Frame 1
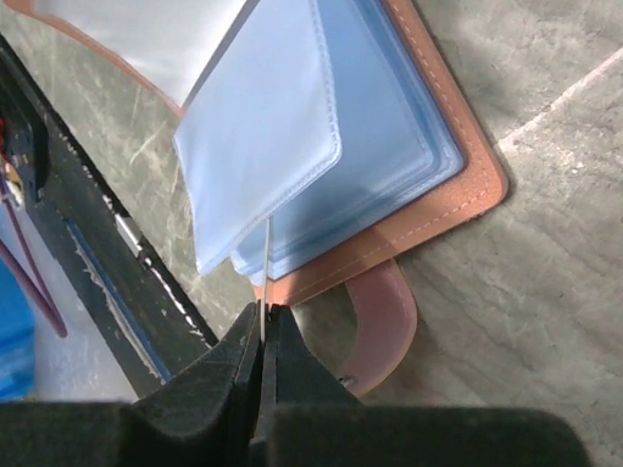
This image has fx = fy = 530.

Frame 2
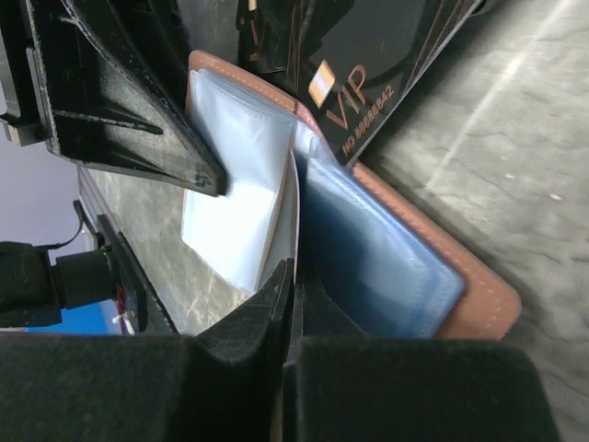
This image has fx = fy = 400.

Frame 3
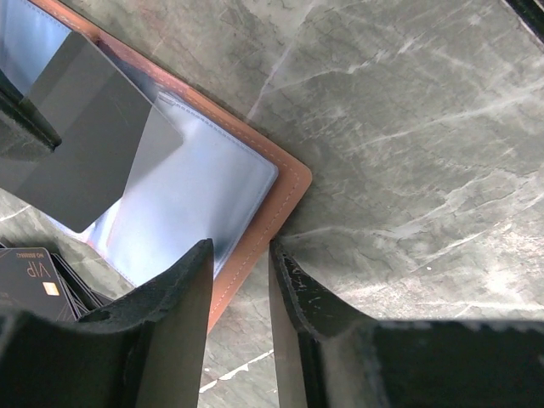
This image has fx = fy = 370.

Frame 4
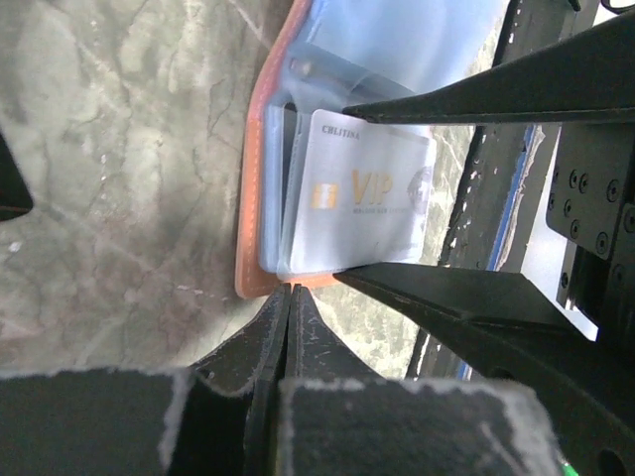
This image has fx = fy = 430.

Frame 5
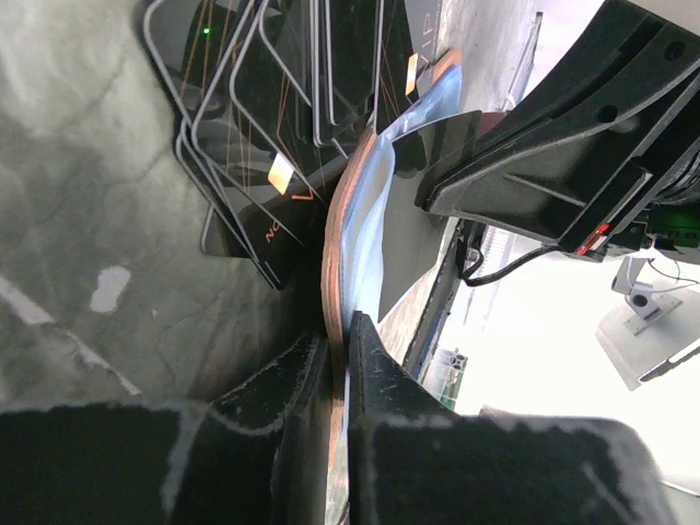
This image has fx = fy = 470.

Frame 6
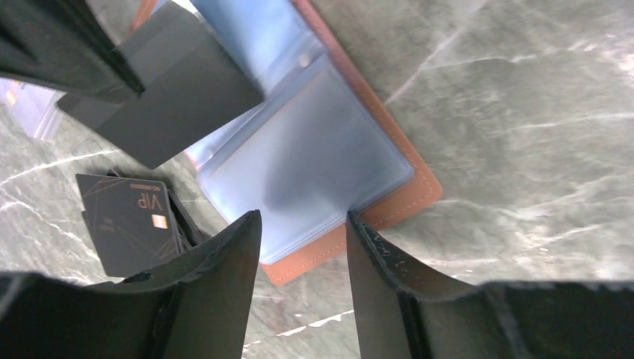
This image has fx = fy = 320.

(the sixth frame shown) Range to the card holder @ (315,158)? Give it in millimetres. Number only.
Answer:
147
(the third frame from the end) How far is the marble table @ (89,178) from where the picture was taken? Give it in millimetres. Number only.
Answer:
109
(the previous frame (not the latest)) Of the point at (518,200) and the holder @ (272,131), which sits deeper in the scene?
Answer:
point at (518,200)
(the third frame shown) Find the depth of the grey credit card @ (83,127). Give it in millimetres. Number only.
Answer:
145
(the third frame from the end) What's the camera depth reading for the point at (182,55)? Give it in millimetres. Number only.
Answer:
119
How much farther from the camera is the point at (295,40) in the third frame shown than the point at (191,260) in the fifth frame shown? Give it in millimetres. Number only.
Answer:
38
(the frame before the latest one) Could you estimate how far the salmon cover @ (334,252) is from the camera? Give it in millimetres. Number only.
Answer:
115
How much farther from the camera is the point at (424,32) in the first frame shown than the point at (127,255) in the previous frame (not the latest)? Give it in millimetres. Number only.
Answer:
53
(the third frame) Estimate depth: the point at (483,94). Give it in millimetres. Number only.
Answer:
109
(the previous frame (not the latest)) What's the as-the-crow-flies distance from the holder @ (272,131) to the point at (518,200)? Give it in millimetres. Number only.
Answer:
158
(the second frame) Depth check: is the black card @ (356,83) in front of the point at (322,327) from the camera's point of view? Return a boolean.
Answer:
False
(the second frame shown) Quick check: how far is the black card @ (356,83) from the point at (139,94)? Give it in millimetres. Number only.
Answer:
102
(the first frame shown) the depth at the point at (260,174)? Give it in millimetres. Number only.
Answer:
148
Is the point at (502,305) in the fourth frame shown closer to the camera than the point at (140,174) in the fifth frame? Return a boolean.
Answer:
False
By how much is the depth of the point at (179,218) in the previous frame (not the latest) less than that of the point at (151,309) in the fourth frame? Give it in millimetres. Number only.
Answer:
51
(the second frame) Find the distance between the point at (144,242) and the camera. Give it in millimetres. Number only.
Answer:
394
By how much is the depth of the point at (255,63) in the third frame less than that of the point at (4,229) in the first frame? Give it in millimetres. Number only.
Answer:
399
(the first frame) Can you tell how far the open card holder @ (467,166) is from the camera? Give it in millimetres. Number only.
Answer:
121
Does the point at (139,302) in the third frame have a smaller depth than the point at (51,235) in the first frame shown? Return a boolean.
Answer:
True
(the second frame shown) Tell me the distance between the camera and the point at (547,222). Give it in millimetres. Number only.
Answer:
83
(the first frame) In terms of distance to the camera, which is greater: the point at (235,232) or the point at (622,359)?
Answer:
point at (235,232)
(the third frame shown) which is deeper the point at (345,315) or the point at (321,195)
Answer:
point at (321,195)
